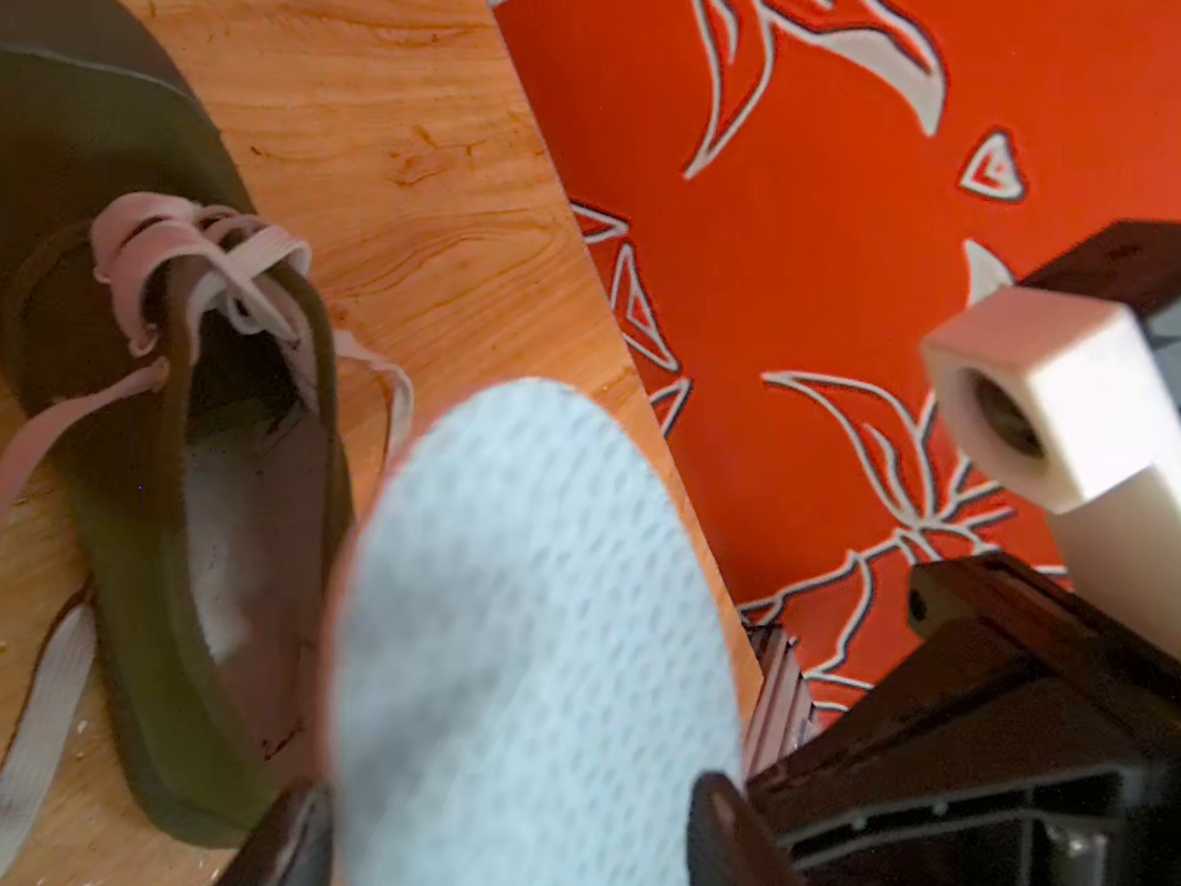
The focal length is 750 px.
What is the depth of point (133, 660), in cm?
18.9
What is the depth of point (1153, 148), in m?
0.446
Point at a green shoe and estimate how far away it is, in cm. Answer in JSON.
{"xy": [52, 116], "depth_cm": 21.6}
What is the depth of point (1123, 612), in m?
0.159
